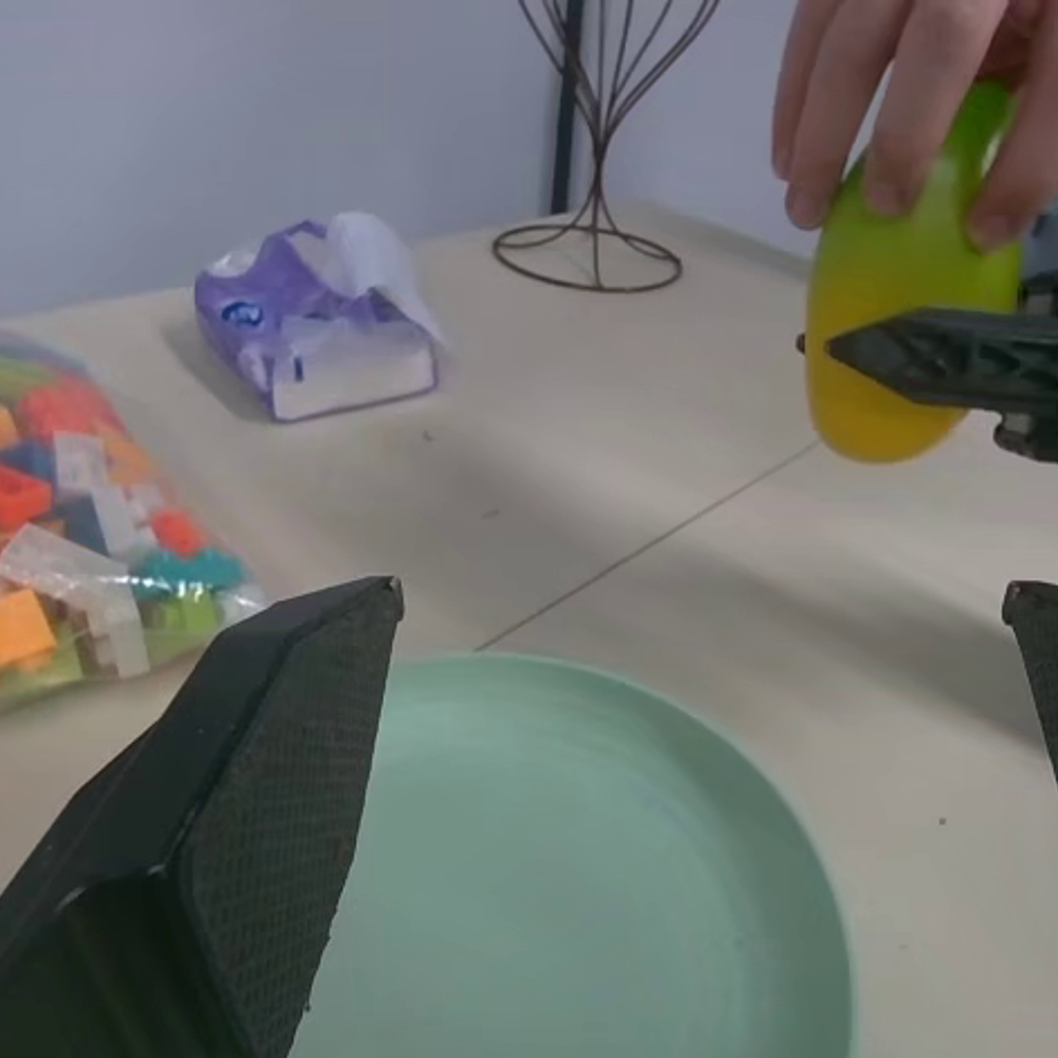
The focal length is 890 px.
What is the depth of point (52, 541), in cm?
26.0
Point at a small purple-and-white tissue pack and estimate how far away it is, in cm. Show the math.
Position in the image: (312, 339)
Edge pixels: (228, 362), (415, 285)
Size in the image = sqrt((415 - 228)^2 + (362 - 285)^2) = 202 px
True size ≈ 10.4 cm
Depth = focal length * true size / size in the image = 890 * 10.4 / 202 = 45.8 cm
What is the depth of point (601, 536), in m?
0.397
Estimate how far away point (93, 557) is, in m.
0.265
